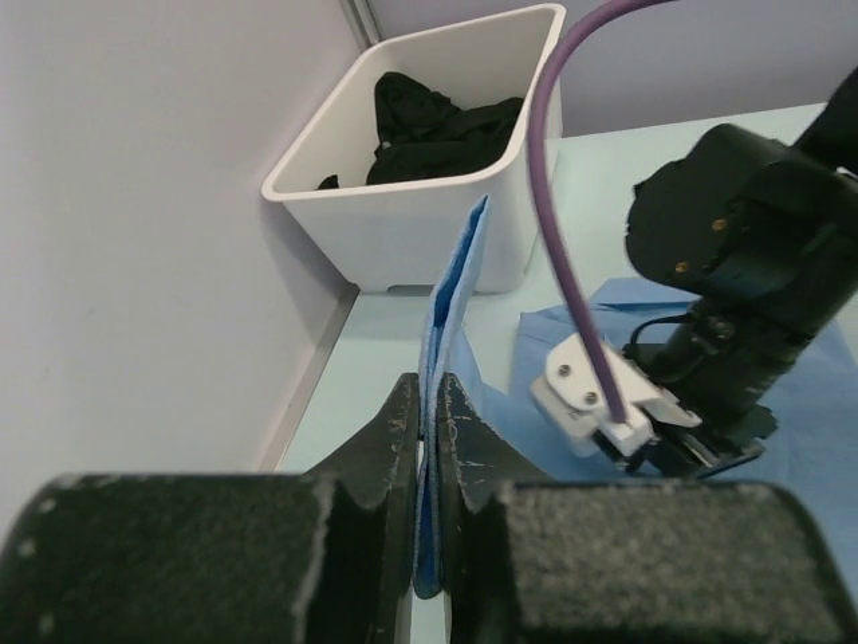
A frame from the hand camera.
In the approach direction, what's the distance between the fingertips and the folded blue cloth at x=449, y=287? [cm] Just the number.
1.9

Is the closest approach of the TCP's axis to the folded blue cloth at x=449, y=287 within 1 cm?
No.

